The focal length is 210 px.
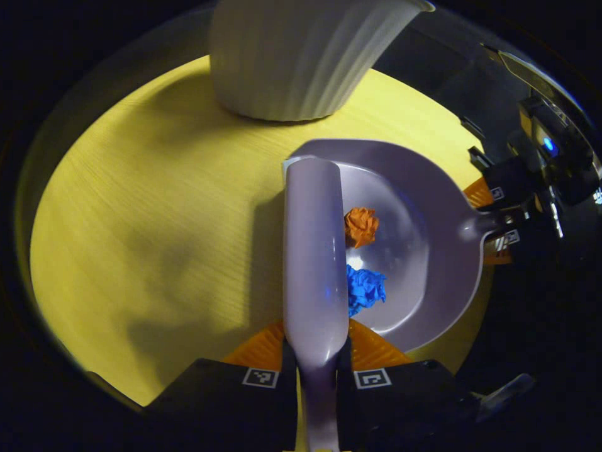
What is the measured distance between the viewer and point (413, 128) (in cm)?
26.9

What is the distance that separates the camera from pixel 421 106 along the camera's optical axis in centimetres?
31.5

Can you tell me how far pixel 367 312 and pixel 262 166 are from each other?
19.1 cm

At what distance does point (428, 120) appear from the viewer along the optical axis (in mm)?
291

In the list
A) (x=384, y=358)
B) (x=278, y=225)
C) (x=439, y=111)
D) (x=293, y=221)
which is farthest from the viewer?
(x=439, y=111)

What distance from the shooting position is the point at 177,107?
0.203m

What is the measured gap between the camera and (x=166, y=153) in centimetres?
17.8

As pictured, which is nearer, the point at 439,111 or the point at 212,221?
the point at 212,221

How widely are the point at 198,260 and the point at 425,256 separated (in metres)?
0.227

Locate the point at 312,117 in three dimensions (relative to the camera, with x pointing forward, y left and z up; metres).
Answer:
(0.213, -0.012, 0.151)

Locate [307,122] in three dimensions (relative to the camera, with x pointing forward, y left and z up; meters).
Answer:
(0.236, -0.006, 0.157)

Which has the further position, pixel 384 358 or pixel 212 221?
pixel 212 221

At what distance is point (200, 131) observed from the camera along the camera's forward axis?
194 millimetres

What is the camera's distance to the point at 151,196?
161 millimetres

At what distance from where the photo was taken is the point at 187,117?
0.198 metres

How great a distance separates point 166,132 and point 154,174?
0.075 meters

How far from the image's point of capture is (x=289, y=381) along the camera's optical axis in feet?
0.208

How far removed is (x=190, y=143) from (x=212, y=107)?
79 mm

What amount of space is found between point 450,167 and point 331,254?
0.918ft

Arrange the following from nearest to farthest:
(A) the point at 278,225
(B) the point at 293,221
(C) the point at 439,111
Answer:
(B) the point at 293,221, (A) the point at 278,225, (C) the point at 439,111

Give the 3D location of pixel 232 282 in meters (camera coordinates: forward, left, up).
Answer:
(0.157, 0.058, -0.053)

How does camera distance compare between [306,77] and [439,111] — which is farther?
[439,111]
